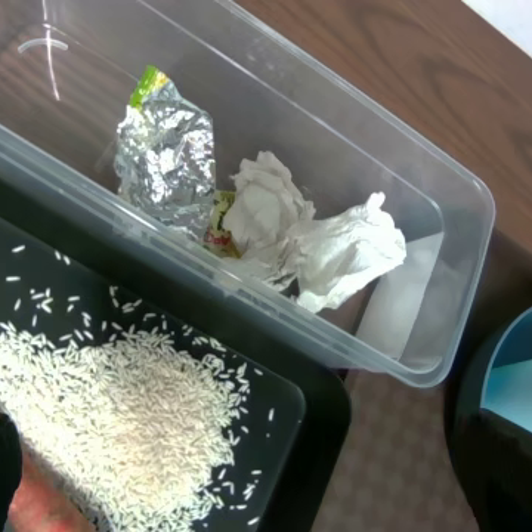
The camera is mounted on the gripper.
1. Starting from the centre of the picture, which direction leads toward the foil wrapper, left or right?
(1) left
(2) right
(1)
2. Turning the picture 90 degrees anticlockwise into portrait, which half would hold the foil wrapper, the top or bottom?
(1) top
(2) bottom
(2)
